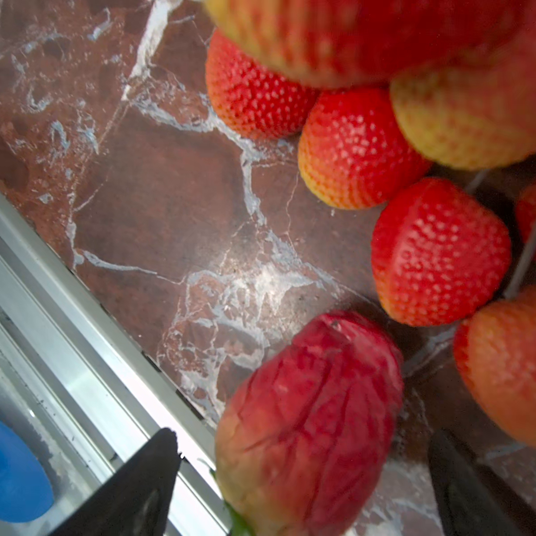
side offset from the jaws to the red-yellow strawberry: Right: 0.016 metres
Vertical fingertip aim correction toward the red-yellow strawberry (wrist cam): Up
